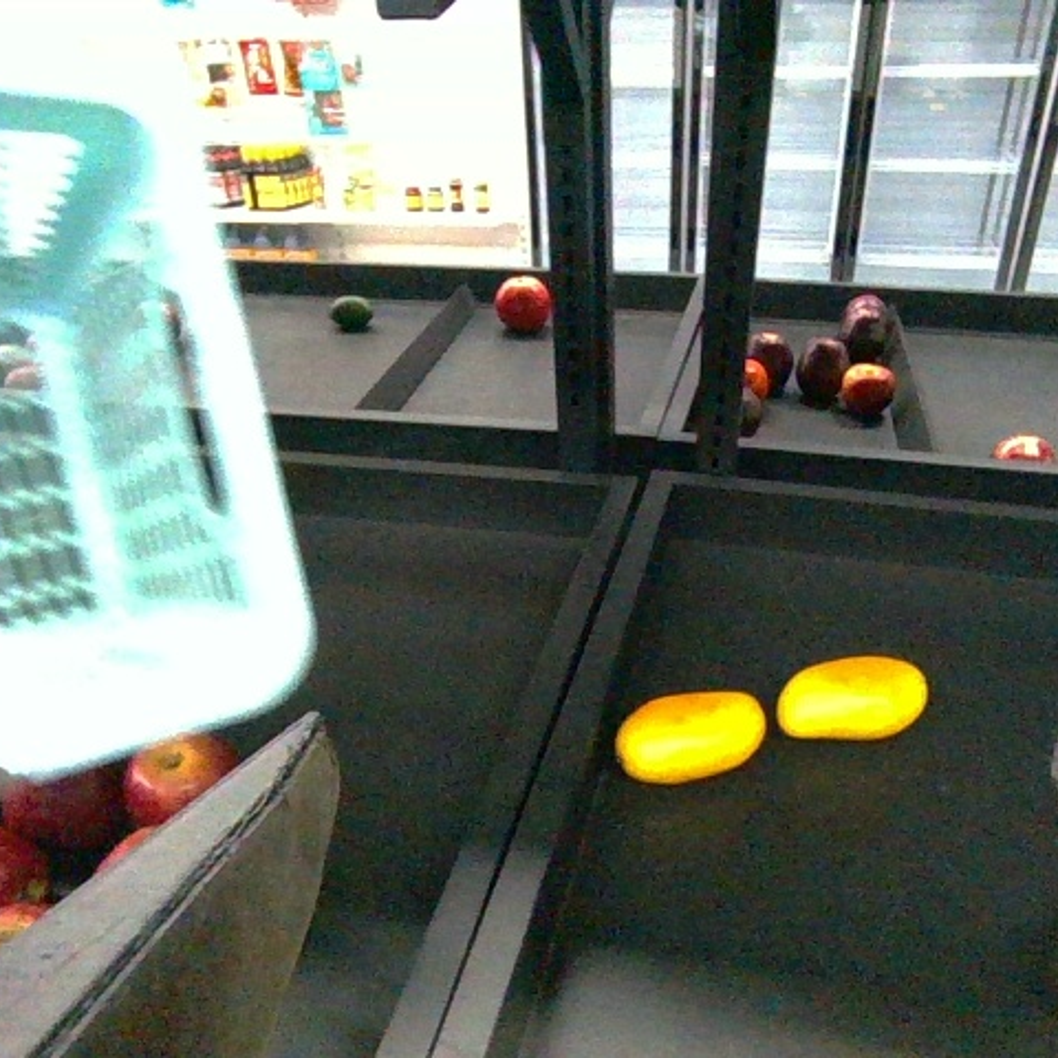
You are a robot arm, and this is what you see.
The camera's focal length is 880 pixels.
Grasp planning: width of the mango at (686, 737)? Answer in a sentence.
The width across the mango at (686, 737) works out to 6.5 centimeters.
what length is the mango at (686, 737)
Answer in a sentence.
The actual length of the mango at (686, 737) is close to 11.6 centimeters.
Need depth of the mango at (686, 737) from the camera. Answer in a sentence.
The z-distance from the camera to the mango at (686, 737) is 63.5 centimeters.
